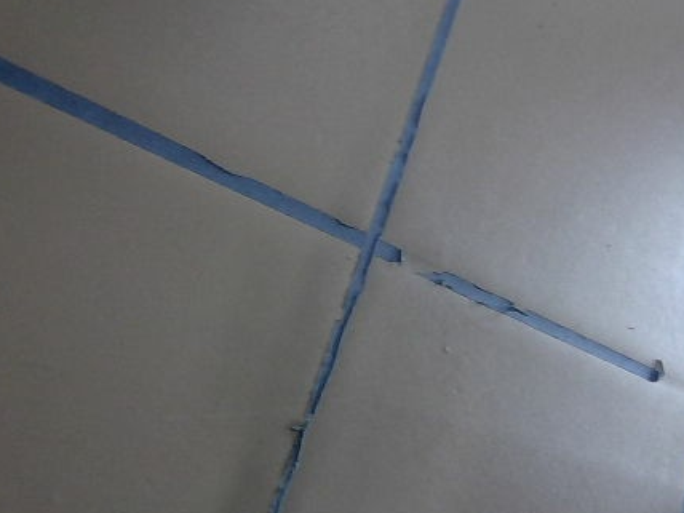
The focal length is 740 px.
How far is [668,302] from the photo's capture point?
1.921 feet

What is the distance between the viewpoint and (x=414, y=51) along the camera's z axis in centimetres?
44.1

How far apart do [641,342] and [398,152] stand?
0.274 m

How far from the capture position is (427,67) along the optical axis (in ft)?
1.466

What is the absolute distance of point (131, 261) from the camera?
359 millimetres

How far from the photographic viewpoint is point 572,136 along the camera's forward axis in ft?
1.696

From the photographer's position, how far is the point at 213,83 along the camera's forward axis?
377mm

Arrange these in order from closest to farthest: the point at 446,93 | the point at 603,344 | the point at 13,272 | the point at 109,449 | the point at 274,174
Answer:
the point at 13,272
the point at 109,449
the point at 274,174
the point at 446,93
the point at 603,344

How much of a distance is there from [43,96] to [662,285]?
0.467 m

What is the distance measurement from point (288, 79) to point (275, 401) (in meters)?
0.172

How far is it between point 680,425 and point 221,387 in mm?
413

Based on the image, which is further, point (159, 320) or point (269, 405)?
point (269, 405)

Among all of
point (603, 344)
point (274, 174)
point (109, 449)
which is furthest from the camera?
point (603, 344)

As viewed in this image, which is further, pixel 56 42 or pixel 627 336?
pixel 627 336

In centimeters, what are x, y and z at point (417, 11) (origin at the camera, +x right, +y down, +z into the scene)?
(4.5, -14.6, 44.1)

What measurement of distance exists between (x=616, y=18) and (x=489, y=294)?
0.765 feet

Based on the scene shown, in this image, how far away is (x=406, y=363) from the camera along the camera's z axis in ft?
1.470

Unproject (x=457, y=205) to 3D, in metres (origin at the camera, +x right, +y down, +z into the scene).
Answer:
(0.073, -0.032, 0.463)

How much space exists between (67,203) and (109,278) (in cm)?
3.9

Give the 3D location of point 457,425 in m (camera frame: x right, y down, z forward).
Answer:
(0.074, 0.108, 0.471)

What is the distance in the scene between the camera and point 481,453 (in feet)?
1.588

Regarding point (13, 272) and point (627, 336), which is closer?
point (13, 272)

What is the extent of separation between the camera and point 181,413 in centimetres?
37.5
